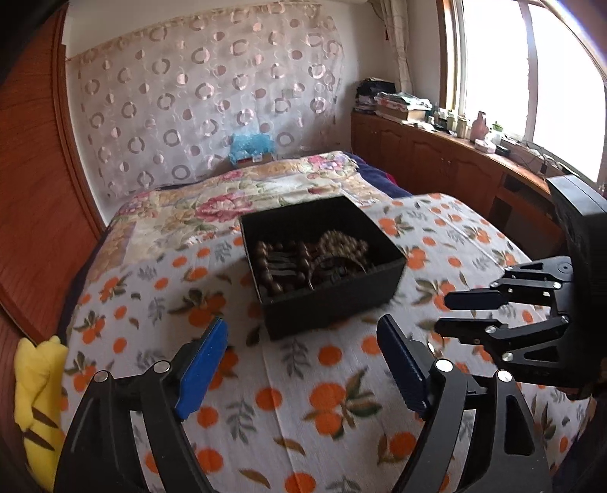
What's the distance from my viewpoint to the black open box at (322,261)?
235 millimetres.

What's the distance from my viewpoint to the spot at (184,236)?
824 millimetres.

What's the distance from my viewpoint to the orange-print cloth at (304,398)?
156 millimetres.

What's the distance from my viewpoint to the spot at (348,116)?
1891 millimetres.

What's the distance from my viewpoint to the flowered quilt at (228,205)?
994 millimetres.

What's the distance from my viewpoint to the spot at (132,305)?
222 millimetres.

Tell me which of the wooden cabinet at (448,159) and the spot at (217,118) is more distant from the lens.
The spot at (217,118).

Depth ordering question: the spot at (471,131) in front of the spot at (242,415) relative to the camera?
No.

